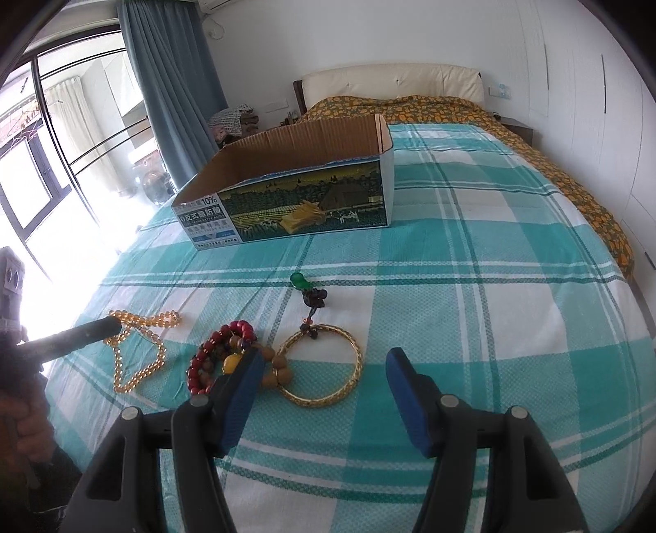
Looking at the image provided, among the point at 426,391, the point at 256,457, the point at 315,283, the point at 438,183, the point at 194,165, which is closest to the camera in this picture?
the point at 426,391

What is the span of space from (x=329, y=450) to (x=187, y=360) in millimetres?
154

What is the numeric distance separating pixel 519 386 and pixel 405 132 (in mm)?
600

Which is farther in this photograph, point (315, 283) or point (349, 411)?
point (315, 283)

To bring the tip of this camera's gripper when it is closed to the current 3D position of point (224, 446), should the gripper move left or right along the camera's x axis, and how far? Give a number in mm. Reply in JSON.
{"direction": "left", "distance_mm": 32}

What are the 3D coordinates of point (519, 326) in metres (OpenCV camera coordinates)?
(0.157, 0.034, 0.154)

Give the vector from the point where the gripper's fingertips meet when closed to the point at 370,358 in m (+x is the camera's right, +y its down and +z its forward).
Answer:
(0.032, 0.018, 0.045)

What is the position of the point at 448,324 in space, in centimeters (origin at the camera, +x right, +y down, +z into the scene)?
(9.7, 3.1, 17.6)

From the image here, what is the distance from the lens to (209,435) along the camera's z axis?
0.06 m

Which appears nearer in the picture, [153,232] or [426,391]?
[426,391]

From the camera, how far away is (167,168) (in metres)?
1.46

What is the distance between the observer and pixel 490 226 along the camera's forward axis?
0.775 ft

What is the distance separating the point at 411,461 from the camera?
0.12 m

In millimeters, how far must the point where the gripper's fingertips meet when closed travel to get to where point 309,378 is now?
56

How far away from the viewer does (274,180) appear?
0.793ft

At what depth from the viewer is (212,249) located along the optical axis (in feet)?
1.07

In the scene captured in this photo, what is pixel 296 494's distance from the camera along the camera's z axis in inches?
4.56

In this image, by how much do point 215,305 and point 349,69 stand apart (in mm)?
2327

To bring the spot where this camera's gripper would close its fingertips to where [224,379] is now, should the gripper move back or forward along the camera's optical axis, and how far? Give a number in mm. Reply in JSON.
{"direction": "back", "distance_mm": 40}

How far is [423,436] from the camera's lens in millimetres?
65

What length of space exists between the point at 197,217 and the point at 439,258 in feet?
0.94

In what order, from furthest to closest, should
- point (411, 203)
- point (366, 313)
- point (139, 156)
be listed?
point (139, 156)
point (411, 203)
point (366, 313)

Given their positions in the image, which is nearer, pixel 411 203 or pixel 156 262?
pixel 411 203

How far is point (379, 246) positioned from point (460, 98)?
2.29m

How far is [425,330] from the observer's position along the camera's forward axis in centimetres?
17.8

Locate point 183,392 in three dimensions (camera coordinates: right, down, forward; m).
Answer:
(-0.124, 0.096, 0.183)

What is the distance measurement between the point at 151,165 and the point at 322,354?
274.0 cm
